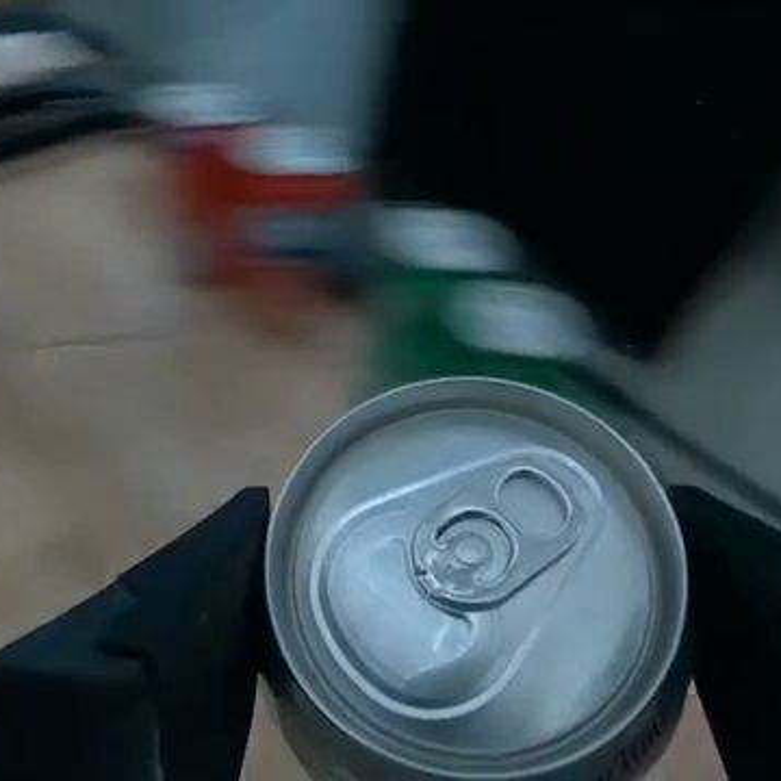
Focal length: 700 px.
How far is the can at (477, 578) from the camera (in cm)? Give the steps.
Actual size ≈ 5.3 cm
Edges: (265, 581), (686, 576)
Size in pixels = √((686 − 265)² + (581 − 576)²) = 421 px
Distance from the camera = focal length × actual size ÷ size in pixels = 700 × 5.3 ÷ 421 = 8.8 cm
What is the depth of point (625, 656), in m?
0.084
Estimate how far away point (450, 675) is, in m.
0.084
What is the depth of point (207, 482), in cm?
40.5
